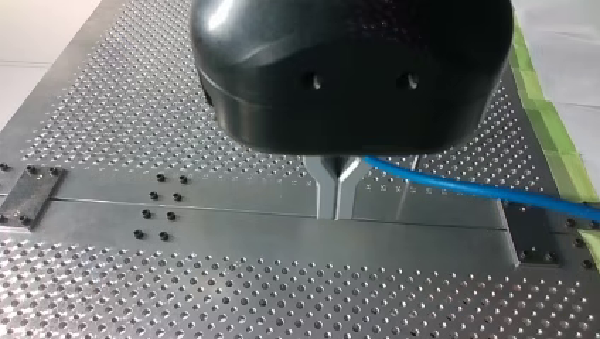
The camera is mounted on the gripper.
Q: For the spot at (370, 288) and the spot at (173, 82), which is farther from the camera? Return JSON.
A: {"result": "spot at (173, 82)"}
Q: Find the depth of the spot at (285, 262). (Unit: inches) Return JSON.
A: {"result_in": 19.5}
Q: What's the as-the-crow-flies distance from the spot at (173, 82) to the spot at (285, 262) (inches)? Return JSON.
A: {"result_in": 15.3}
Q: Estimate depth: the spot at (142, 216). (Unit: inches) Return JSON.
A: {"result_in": 20.9}
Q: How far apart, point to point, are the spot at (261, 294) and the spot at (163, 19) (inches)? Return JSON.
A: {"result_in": 24.5}
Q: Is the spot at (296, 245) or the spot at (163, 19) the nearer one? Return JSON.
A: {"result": "spot at (296, 245)"}
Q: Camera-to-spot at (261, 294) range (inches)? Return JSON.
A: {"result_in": 18.4}
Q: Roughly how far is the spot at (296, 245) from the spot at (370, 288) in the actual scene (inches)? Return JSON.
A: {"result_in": 3.9}
